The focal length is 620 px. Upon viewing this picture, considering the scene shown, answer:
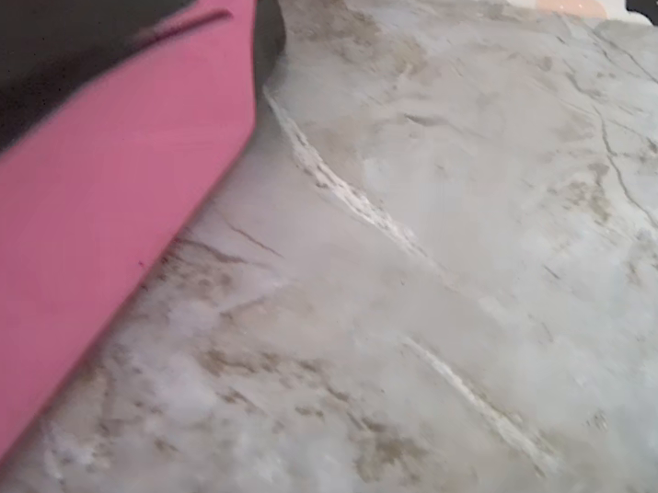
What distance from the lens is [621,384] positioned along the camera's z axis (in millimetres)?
218

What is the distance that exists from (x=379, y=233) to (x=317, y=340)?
2.28 inches

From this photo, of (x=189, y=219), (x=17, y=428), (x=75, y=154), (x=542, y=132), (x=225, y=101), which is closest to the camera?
(x=75, y=154)

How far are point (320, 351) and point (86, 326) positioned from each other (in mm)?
77

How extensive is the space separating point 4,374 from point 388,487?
0.112 meters

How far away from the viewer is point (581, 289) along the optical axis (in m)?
0.248

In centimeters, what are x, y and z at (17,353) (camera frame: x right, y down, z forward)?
(-8.1, 2.6, 18.7)

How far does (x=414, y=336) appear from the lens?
0.237 m

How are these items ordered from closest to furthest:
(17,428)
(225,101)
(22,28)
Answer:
(22,28) → (17,428) → (225,101)

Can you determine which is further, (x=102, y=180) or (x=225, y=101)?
(x=225, y=101)

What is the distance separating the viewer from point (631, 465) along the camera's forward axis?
19.8 centimetres

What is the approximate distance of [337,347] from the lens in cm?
23.5

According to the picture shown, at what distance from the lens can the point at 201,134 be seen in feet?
0.813

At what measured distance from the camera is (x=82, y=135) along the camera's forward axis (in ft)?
0.587

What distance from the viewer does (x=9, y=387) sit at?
0.190 meters

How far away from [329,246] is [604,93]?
197 mm

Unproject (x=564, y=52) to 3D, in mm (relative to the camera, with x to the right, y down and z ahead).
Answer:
(151, -116, 370)

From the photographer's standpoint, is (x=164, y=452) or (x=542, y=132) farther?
(x=542, y=132)

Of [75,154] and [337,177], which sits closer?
[75,154]

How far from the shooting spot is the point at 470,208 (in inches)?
11.07

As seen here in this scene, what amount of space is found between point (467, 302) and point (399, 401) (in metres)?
0.050

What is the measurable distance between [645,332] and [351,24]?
0.257 meters

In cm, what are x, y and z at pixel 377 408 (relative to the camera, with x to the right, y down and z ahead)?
(1.9, 5.2, 21.8)
